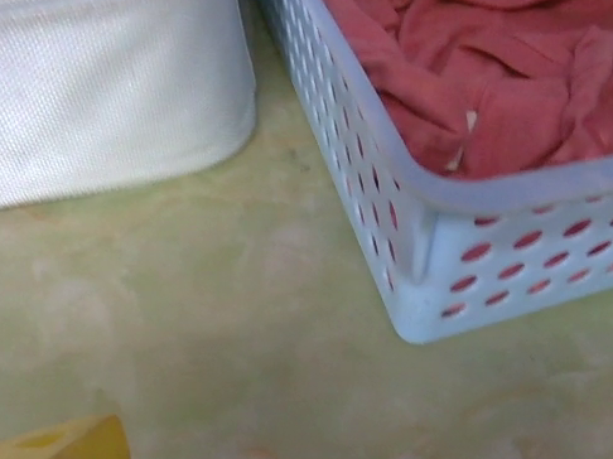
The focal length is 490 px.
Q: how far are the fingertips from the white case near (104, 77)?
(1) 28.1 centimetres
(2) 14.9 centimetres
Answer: 2
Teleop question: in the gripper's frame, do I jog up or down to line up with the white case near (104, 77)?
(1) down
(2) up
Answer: 2
